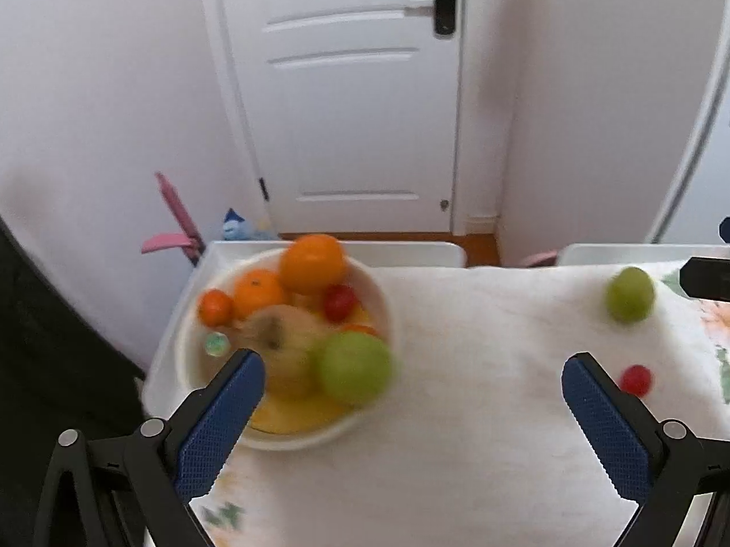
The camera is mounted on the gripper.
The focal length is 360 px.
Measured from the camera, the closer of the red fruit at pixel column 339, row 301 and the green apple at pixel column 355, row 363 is the green apple.
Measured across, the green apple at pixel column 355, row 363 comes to 49 mm.
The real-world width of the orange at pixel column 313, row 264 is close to 58 mm.
